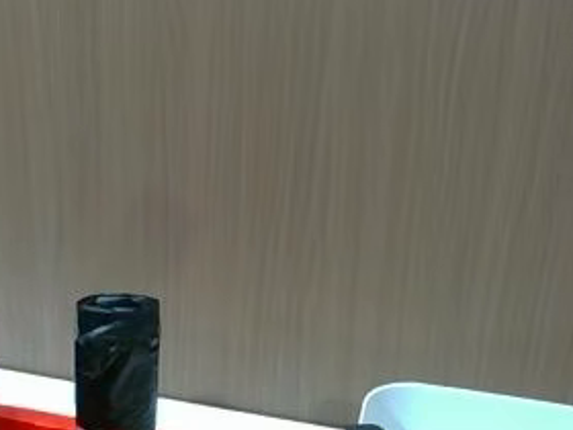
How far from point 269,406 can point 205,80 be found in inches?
10.17

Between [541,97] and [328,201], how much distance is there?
15.2 centimetres

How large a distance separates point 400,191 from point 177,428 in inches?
9.66

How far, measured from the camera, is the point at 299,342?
61.7cm

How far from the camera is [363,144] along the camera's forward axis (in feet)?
1.845

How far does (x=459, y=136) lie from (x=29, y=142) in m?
0.314

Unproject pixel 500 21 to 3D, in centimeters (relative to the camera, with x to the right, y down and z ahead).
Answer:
(13.0, -12.0, 52.3)

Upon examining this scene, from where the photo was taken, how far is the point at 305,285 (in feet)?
1.972

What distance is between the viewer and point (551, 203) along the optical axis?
55.4 cm

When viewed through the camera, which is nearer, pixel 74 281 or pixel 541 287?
pixel 541 287

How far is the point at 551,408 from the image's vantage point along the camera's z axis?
17.81 inches

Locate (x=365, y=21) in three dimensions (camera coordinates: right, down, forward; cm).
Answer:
(5.0, -12.6, 53.7)

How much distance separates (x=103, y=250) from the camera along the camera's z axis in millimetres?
621

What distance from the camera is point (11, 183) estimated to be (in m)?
0.617

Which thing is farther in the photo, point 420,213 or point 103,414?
point 420,213

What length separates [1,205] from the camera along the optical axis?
0.625 meters

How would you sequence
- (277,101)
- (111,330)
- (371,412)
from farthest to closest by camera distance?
(277,101)
(371,412)
(111,330)

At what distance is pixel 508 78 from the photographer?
1.751ft

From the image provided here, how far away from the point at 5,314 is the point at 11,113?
0.174 m

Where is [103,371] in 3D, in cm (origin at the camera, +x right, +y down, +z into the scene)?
(-9.5, 8.2, 41.1)

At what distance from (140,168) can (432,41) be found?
22.4 centimetres

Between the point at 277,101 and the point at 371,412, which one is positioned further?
the point at 277,101

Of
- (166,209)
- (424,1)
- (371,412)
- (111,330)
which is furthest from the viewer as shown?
(166,209)
